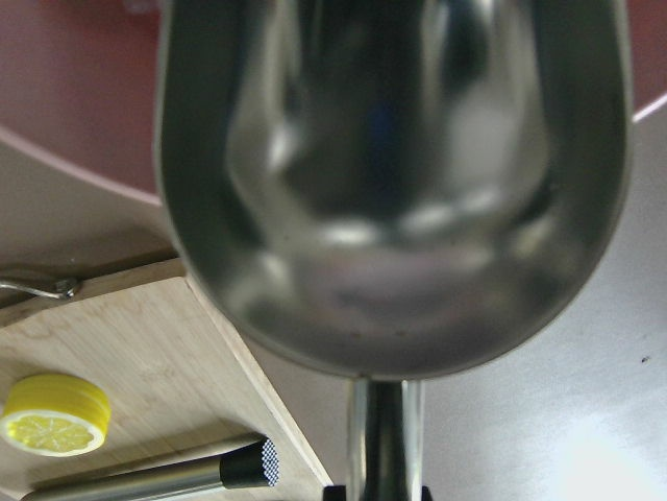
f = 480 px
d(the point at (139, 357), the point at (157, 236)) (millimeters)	82
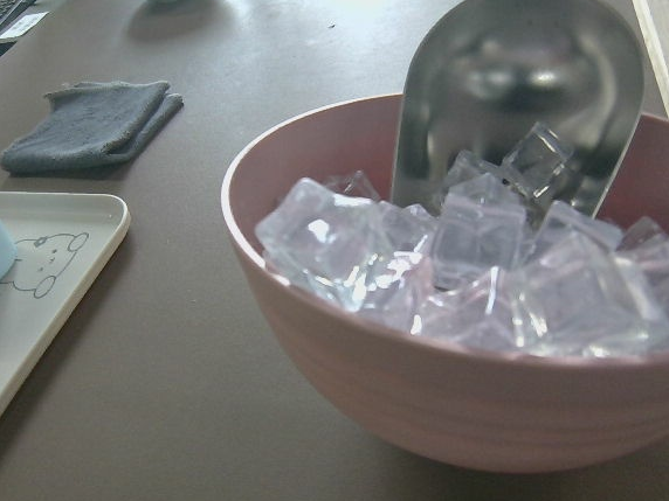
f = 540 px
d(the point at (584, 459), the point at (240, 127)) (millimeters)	374
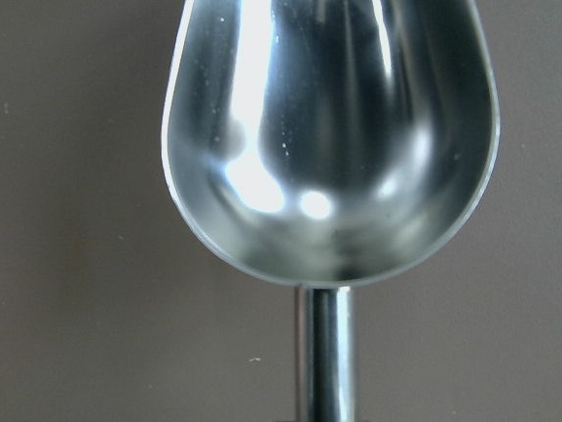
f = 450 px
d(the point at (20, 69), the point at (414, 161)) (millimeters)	210
